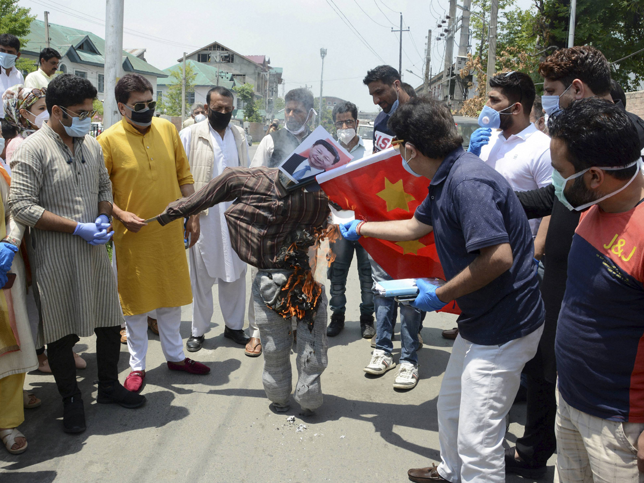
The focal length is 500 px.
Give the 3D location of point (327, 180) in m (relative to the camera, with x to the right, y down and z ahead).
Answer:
(0.03, -0.39, 3.21)

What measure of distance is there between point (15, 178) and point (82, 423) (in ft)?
5.27

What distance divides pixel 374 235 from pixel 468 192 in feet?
3.20

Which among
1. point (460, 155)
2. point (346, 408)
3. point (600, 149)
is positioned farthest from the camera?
point (346, 408)

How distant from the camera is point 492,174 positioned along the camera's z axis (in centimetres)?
219

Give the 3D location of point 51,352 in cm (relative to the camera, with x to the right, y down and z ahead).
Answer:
(-177, 73, 329)

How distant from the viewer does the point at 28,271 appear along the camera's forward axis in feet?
10.7

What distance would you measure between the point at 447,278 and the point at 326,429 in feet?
5.11

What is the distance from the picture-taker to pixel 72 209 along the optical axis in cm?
328

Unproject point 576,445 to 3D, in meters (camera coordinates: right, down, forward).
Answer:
(1.01, 0.81, 1.99)

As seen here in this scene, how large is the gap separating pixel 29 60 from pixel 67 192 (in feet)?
89.8

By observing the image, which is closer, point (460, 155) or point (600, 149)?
point (600, 149)

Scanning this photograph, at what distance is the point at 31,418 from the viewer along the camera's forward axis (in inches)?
134

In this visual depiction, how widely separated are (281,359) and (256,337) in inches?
49.0

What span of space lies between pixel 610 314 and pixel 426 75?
34.4 m

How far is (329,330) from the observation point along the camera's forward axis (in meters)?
5.09

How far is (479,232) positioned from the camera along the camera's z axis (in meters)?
2.04

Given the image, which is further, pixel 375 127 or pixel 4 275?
pixel 375 127

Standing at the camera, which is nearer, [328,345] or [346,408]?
[346,408]

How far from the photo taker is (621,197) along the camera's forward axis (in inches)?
68.2

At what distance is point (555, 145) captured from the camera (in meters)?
1.84

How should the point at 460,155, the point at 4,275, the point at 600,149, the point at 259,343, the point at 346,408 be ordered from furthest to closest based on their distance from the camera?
the point at 259,343 > the point at 346,408 > the point at 4,275 > the point at 460,155 > the point at 600,149

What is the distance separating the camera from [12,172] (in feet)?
10.0
